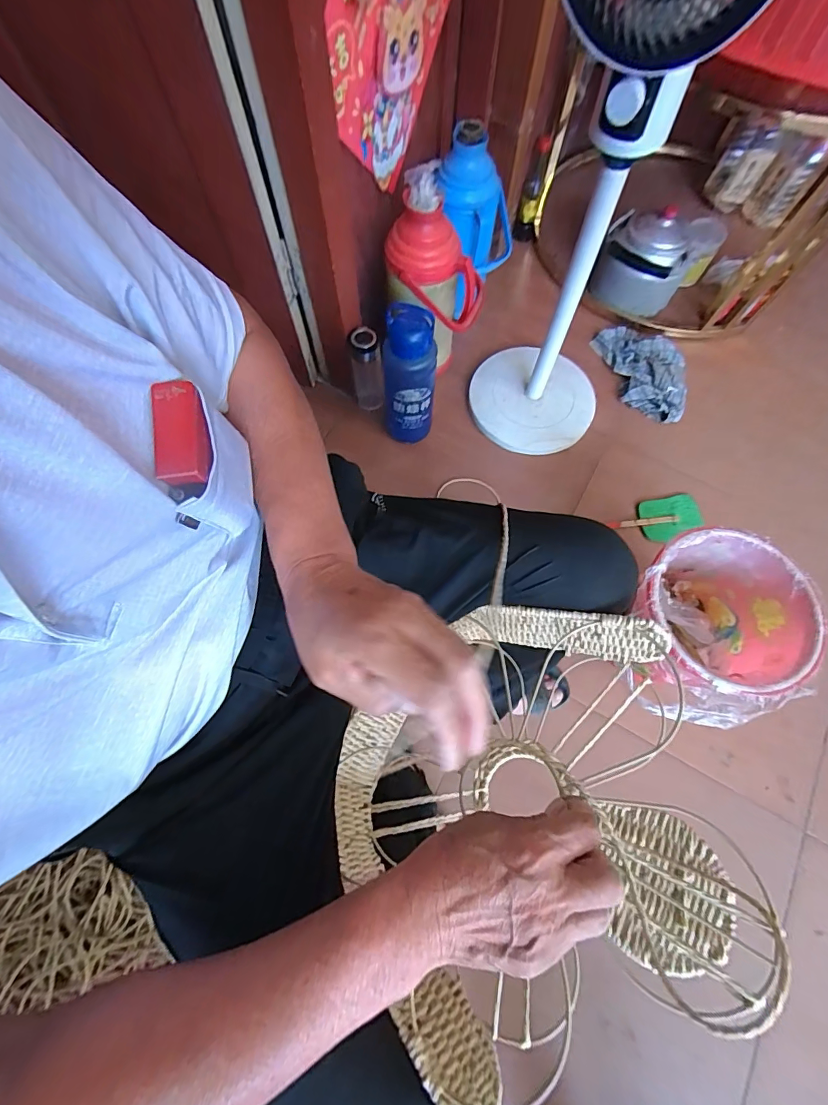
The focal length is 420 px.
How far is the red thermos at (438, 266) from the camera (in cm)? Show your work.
Opposite edges: (433, 161), (440, 372)
Actual size across the view ≈ 45.0 cm
Size in the image = √((440 − 433)² + (372 − 161)²) = 211 px
Depth = focal length × actual size ÷ size in the image = 420 × 45.0 ÷ 211 = 89.6 cm
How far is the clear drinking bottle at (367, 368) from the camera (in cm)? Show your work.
Opposite edges: (361, 325), (372, 411)
Actual size across the view ≈ 20.2 cm
Size in the image = √((372 − 361)² + (411 − 325)²) = 87 px
Depth = focal length × actual size ÷ size in the image = 420 × 20.2 ÷ 87 = 97.5 cm
